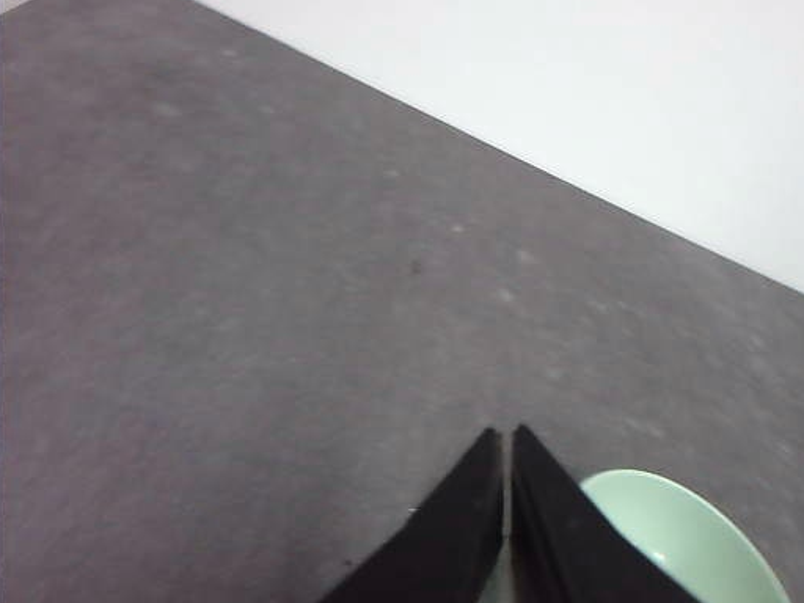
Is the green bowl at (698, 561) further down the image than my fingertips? Yes.
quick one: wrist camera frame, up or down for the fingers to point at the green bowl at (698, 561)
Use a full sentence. To point right at the green bowl at (698, 561), the image-frame shift for the gripper is down.
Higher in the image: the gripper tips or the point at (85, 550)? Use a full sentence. In the image, the gripper tips appear higher than the point at (85, 550).
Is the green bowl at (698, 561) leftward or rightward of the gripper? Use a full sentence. Relative to my fingers, the green bowl at (698, 561) is on my right.
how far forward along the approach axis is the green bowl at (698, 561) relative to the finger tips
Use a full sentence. The gripper's remaining advance to be level with the green bowl at (698, 561) is 20.6 centimeters.
